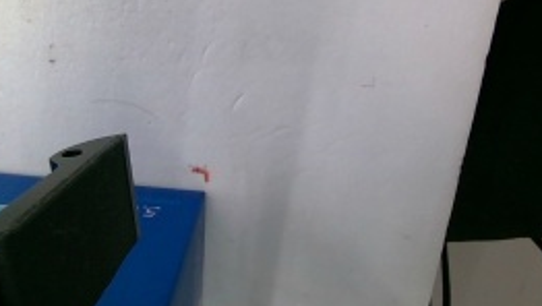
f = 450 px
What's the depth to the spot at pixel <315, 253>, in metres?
0.266
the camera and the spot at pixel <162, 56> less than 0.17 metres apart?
No
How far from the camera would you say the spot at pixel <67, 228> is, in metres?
0.076
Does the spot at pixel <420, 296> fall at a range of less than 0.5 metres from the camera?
Yes
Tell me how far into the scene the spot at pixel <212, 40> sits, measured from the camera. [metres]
0.225
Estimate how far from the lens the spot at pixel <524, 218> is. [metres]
0.325
